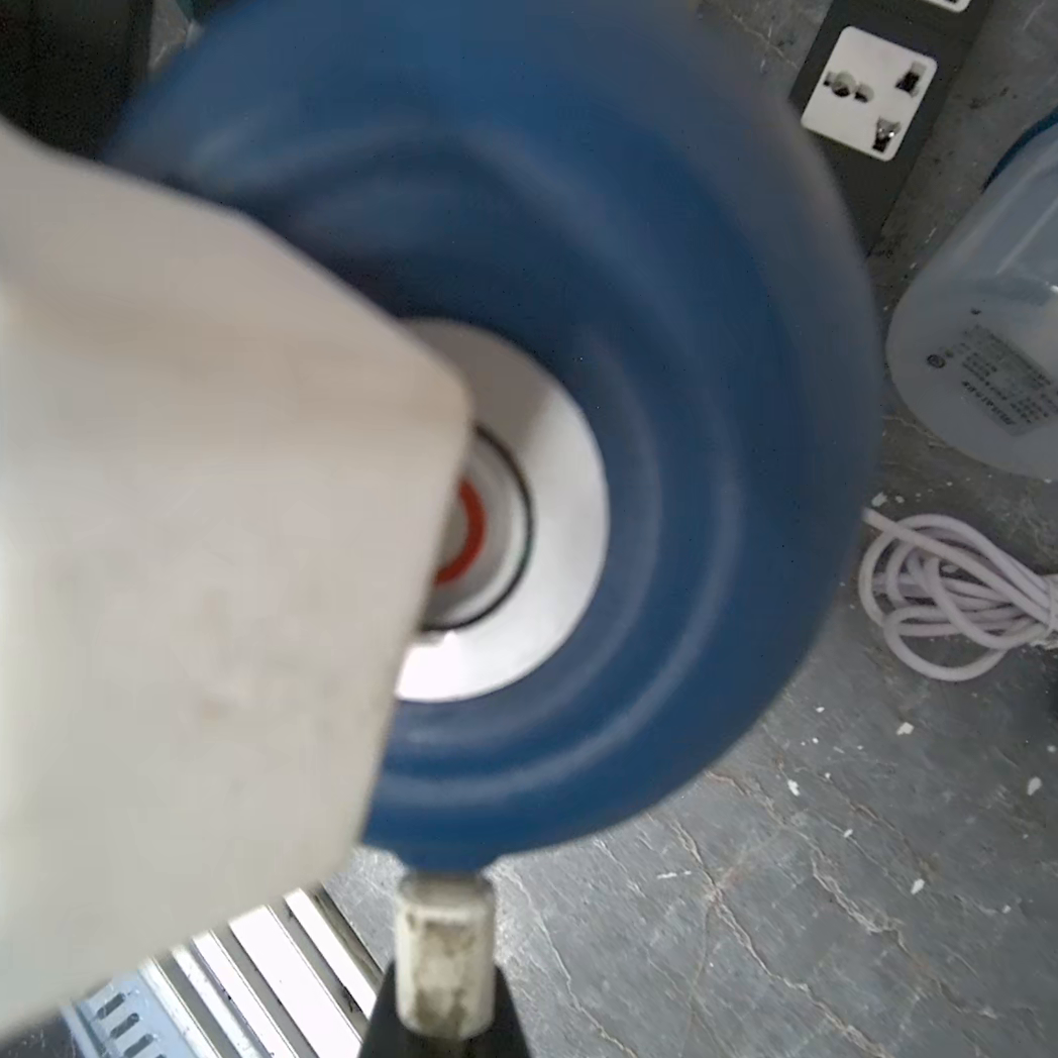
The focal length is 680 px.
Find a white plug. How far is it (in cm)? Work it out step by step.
Position in the image: (444, 936)
Endpoints: (394, 958), (495, 958)
Size in pixels = 495 − 394 = 101 px
Physical size ≈ 1.1 cm
Distance = focal length × physical size / size in pixels = 680 × 1.1 / 101 = 7.4 cm
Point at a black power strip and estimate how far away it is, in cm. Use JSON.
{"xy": [878, 103], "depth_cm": 23.6}
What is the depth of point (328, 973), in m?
0.31
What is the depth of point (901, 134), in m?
0.23
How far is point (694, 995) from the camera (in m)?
0.29
